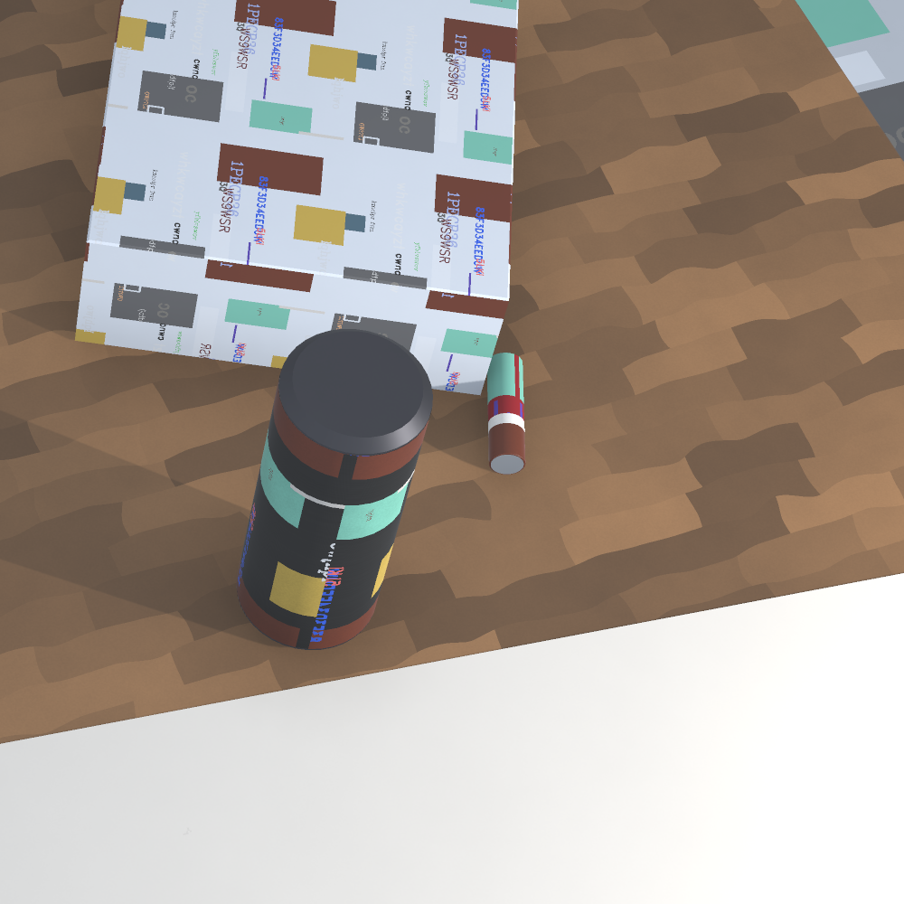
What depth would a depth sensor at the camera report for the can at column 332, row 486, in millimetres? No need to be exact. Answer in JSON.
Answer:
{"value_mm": 1010}
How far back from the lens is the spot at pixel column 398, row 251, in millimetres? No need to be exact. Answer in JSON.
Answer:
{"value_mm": 1137}
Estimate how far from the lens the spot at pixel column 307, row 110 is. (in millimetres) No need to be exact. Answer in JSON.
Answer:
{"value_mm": 1171}
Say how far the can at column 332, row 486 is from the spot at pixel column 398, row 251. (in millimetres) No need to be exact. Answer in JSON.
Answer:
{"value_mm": 156}
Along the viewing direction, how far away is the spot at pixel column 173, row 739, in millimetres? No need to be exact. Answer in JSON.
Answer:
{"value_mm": 1067}
